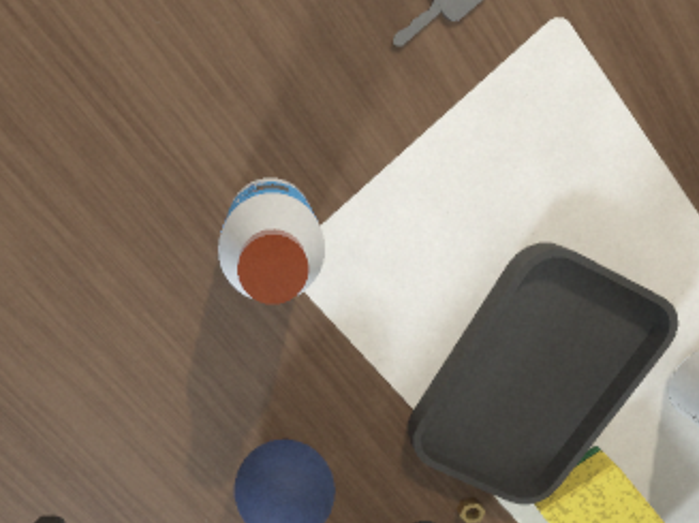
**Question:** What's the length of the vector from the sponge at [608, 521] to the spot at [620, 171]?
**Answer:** 231 mm

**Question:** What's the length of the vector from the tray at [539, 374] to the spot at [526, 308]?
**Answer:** 48 mm

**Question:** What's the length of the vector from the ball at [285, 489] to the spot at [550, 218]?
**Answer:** 231 mm

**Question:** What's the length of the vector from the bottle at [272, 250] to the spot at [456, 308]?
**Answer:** 187 mm

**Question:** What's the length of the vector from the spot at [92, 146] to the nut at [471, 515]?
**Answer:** 361 mm

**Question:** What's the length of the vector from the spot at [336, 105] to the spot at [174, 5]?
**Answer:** 105 mm

